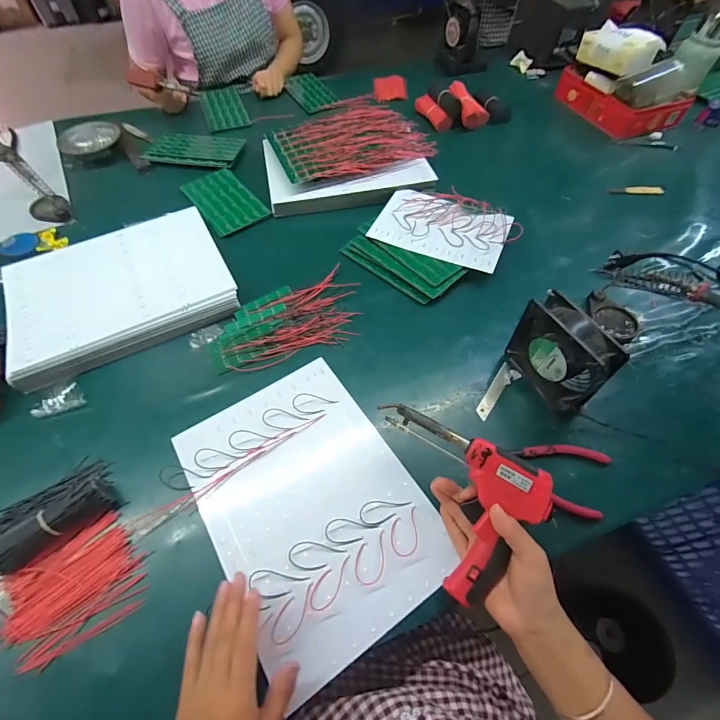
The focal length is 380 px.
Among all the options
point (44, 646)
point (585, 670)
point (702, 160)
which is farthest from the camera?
point (702, 160)

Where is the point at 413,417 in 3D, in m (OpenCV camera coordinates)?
(0.059, 0.063, 0.416)

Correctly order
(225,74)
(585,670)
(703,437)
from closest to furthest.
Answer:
1. (585,670)
2. (703,437)
3. (225,74)

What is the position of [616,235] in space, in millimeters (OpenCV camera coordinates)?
(462, -225, 676)

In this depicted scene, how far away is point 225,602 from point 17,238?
0.748m

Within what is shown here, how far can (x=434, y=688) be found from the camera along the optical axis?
397 millimetres

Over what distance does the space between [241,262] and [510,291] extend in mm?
495

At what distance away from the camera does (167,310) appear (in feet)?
1.878

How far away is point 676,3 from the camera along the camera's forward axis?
3.465ft

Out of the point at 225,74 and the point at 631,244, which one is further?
the point at 225,74

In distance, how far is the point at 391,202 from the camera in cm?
70.8

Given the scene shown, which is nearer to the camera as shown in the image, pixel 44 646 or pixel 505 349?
pixel 44 646

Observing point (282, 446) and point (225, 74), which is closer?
point (282, 446)

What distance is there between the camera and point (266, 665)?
35.5cm

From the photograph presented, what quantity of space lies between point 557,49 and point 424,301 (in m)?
0.912

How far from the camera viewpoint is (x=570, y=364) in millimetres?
450

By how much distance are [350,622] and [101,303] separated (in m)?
0.558

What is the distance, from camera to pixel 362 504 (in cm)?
44.3

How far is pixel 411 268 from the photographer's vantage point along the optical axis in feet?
2.078

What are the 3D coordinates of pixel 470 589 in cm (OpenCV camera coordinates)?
(10.6, 22.1, 36.2)

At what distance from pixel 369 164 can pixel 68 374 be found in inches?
24.43

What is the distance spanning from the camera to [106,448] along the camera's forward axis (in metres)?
0.495

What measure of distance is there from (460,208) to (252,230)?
39.4 cm
